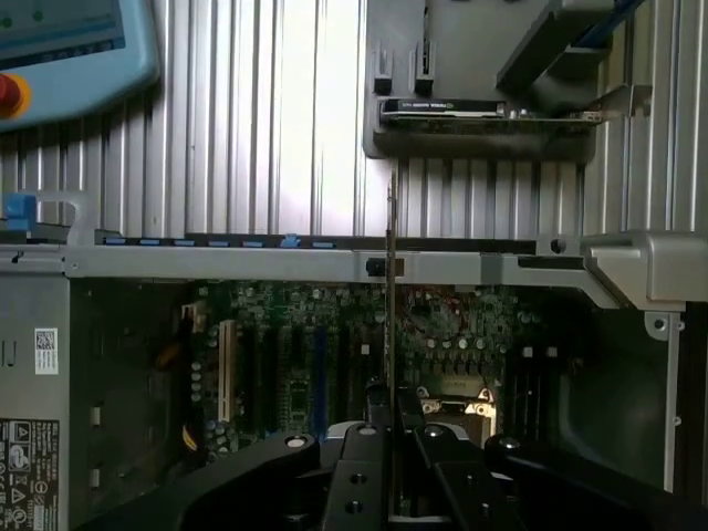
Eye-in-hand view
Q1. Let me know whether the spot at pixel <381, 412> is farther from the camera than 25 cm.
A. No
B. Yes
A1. A

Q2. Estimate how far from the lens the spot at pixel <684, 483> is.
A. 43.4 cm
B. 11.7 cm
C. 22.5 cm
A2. C

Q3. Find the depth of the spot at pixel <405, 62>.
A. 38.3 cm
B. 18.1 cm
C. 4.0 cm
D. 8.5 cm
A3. A

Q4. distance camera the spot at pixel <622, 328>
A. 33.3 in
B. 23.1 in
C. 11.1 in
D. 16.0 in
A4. C

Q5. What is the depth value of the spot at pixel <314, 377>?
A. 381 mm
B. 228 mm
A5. A

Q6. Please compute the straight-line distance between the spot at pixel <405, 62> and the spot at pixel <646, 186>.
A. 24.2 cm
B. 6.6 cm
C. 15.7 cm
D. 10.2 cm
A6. A

